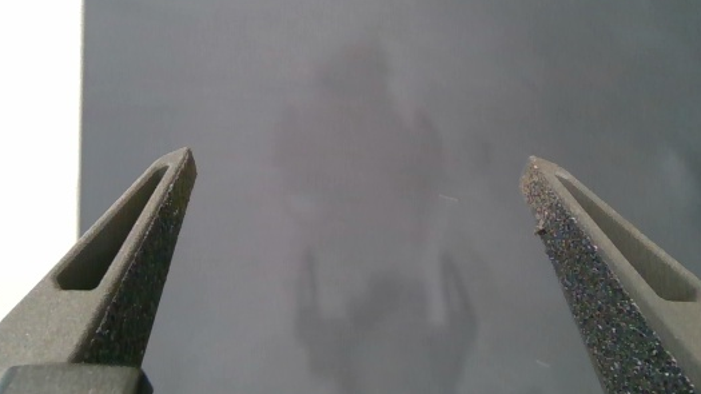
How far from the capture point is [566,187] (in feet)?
0.37

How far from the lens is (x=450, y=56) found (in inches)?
14.05

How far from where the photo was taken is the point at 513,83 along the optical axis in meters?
0.35

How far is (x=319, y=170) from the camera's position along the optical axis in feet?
1.16

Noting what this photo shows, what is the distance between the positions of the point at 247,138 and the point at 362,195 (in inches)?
4.29

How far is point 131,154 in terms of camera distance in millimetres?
367

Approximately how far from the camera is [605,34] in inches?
13.70

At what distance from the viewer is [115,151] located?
14.51 inches

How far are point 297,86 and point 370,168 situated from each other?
3.78 inches

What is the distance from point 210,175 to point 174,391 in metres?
0.17

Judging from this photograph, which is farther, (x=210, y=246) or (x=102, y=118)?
(x=102, y=118)

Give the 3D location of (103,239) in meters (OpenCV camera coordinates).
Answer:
(-0.050, 0.009, 0.085)

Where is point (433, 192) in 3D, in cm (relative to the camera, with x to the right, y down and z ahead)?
(6.3, -0.3, 34.1)

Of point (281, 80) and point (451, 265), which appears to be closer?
point (451, 265)

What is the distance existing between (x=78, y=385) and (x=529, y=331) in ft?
1.04

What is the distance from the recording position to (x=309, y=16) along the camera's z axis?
0.38m

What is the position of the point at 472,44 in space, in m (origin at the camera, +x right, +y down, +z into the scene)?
(0.099, -0.125, 0.357)

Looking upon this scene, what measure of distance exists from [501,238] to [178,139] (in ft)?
0.91

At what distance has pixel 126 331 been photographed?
0.261 feet

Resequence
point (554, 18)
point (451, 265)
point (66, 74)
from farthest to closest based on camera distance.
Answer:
point (66, 74)
point (554, 18)
point (451, 265)

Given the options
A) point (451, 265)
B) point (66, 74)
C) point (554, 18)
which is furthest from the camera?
point (66, 74)

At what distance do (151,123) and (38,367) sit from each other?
13.73 inches

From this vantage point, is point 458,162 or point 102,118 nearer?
point 458,162
